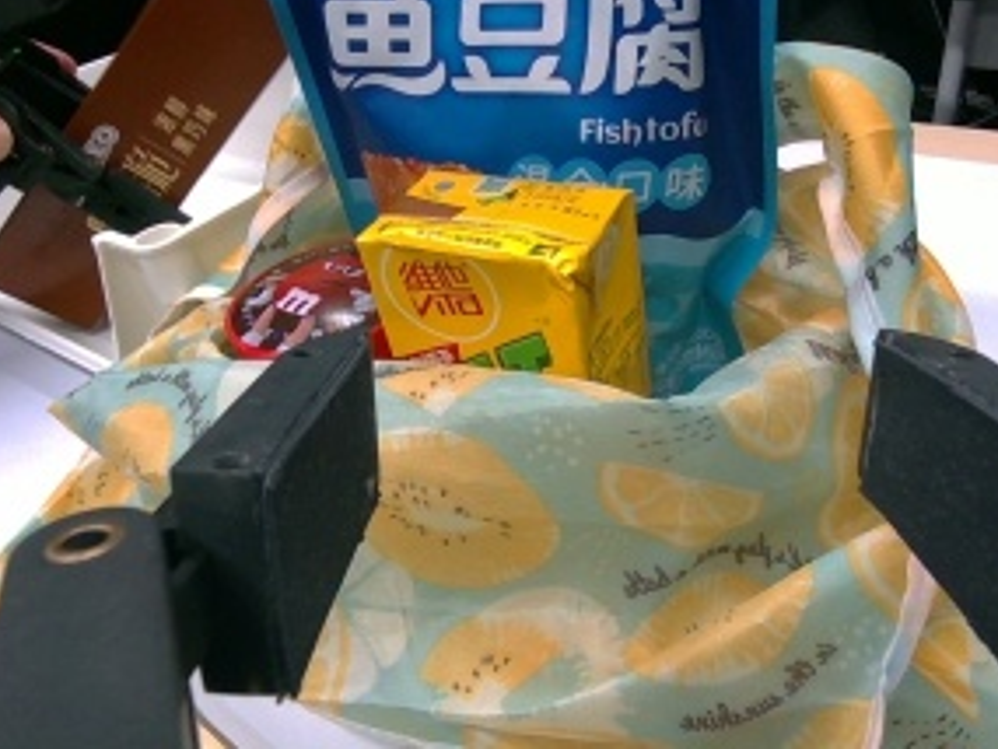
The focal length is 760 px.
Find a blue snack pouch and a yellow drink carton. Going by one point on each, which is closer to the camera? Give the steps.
Blue snack pouch: pixel (548, 68), depth: about 21.0 cm
Yellow drink carton: pixel (513, 278), depth: about 18.0 cm
Compare the depths: 18.0 < 21.0
Closer to the camera: yellow drink carton
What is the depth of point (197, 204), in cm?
48.1
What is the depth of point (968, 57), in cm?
150.9
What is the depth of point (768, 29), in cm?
18.7
